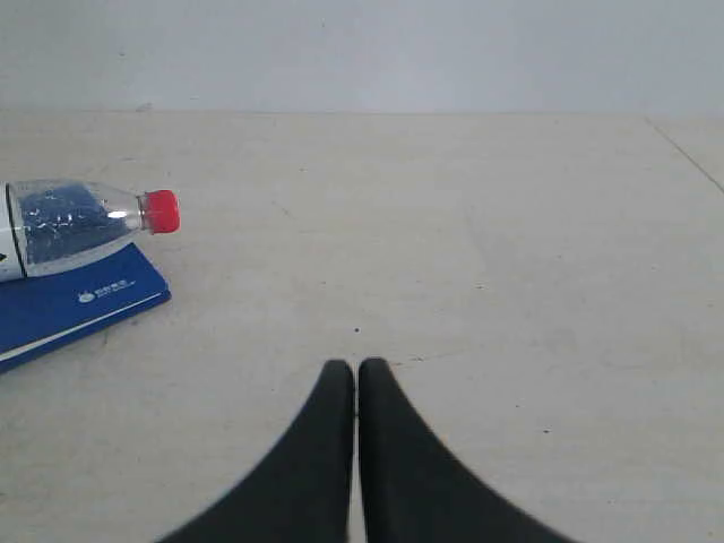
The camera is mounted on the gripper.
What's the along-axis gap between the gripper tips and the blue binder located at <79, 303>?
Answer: Approx. 9.3 inches.
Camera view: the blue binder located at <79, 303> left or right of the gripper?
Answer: Left.
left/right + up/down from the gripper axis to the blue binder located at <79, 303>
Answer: 7.2 inches left and 3.6 inches down.
